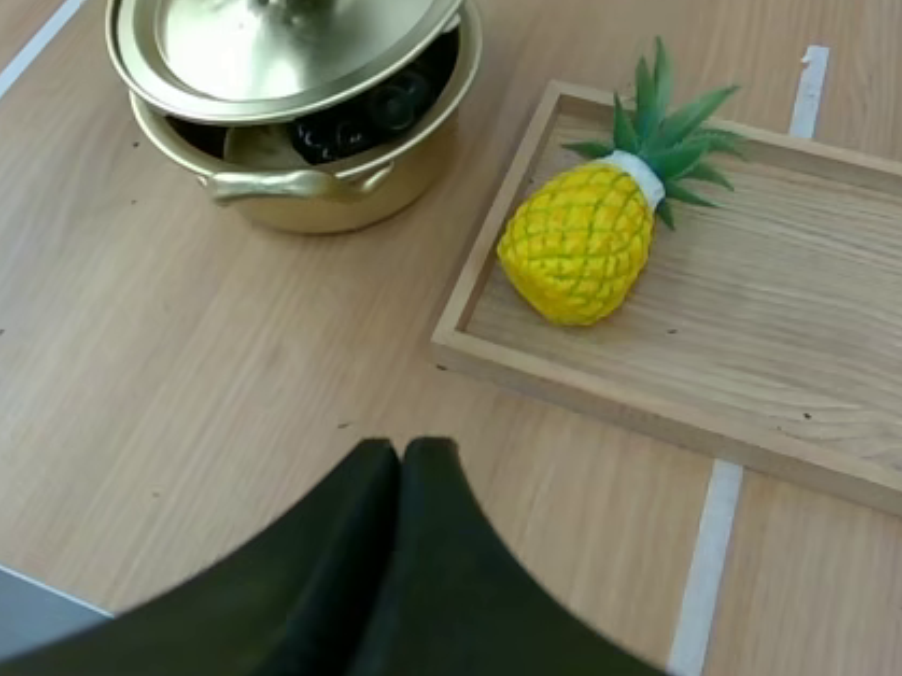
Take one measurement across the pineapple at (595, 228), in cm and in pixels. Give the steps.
True size ≈ 12.6 cm
Edges: (532, 303), (711, 93)
Apparent size = √((711 - 532)² + (303 - 93)²) = 276 px
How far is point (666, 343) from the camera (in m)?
0.366
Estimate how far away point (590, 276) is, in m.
0.331
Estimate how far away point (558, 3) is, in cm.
50.0
